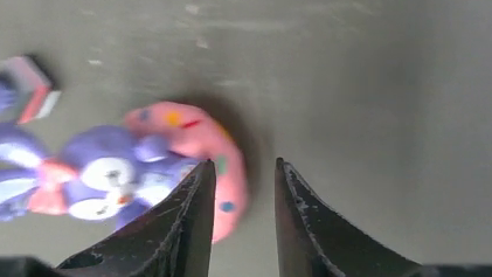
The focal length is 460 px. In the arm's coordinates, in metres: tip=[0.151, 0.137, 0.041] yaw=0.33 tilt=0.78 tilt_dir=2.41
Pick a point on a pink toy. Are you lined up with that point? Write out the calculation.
Pink toy: pixel (194, 136)
Spot straight below the gripper: (280, 145)
Gap right in the image ≈ -0.026 m
Gap up in the image ≈ 0.006 m
Image right, in the arm's axes = (cos(yaw), sin(yaw)) = (cos(0.33), sin(0.33)) = (0.946, 0.324)
Image up, in the arm's axes = (-sin(yaw), cos(yaw)) = (-0.324, 0.946)
Move = gap right × image right + gap up × image up = -0.026 × (0.946, 0.324) + 0.006 × (-0.324, 0.946) = (-0.027, -0.003) m
Target = tip + move = (0.151, 0.137) + (-0.027, -0.003) = (0.124, 0.134) m
Distance to move = √((-0.027)² + (-0.003)²) = 0.027 m
Lined up (within 0.02 m)? 0.027 ≥ 0.02, so no
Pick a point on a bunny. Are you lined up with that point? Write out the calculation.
Bunny: pixel (109, 173)
Spot straight below the gripper: (280, 145)
Gap right in the image ≈ -0.045 m
Gap up in the image ≈ -0.004 m
Image right, in the arm's axes = (cos(yaw), sin(yaw)) = (cos(0.33), sin(0.33)) = (0.946, 0.324)
Image up, in the arm's axes = (-sin(yaw), cos(yaw)) = (-0.324, 0.946)
Move = gap right × image right + gap up × image up = -0.045 × (0.946, 0.324) + (-0.004) × (-0.324, 0.946) = (-0.041, -0.018) m
Target = tip + move = (0.151, 0.137) + (-0.041, -0.018) = (0.110, 0.119) m
Distance to move = √((-0.041)² + (-0.018)²) = 0.045 m
Lined up (within 0.02 m)? 0.045 ≥ 0.02, so no
